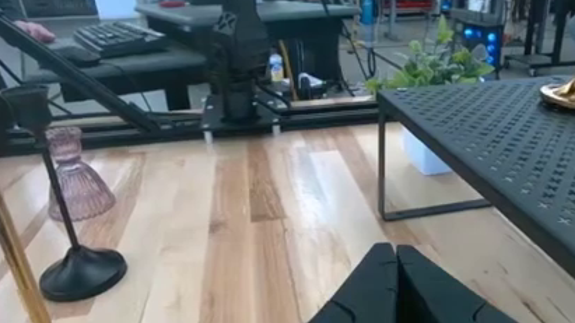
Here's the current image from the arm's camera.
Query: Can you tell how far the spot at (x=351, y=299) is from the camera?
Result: 2.9 in
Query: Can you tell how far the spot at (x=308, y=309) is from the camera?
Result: 13.9 in
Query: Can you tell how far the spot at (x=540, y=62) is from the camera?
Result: 173.0 in
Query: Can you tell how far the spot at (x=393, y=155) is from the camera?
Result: 24.5 in
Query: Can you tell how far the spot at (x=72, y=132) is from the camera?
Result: 20.9 in
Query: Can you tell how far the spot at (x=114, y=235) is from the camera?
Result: 19.1 in
